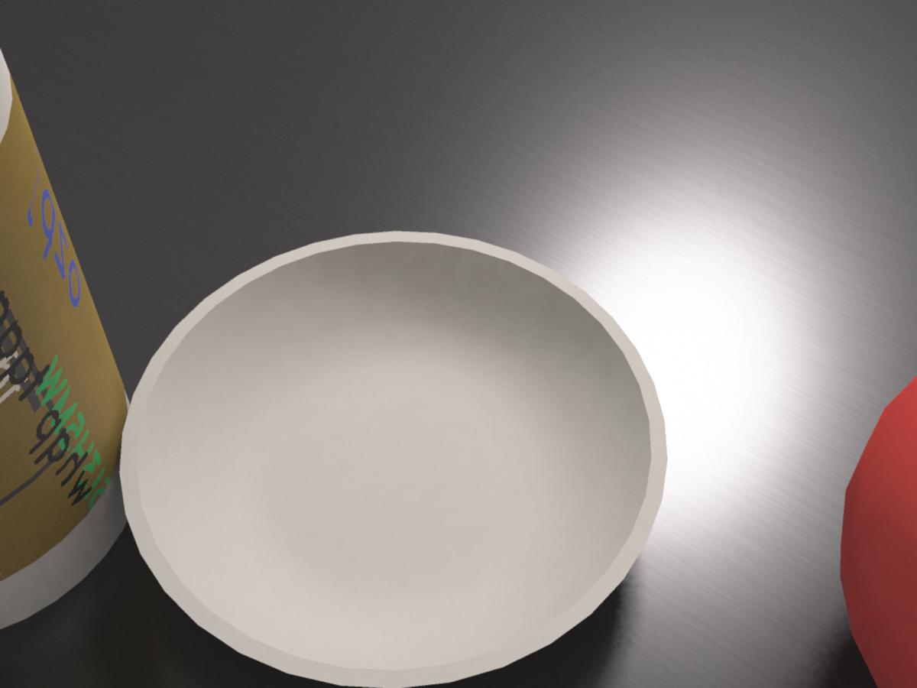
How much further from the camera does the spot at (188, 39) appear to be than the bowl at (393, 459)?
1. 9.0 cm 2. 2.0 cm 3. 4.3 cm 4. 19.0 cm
1
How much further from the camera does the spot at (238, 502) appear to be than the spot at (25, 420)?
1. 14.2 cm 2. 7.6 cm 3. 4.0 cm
3
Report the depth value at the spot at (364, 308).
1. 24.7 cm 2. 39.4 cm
1
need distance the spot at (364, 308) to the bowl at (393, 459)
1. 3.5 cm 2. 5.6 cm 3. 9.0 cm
1
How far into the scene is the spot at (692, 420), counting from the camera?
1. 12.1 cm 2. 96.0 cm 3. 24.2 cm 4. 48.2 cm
3
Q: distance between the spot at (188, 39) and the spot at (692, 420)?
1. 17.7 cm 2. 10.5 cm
1
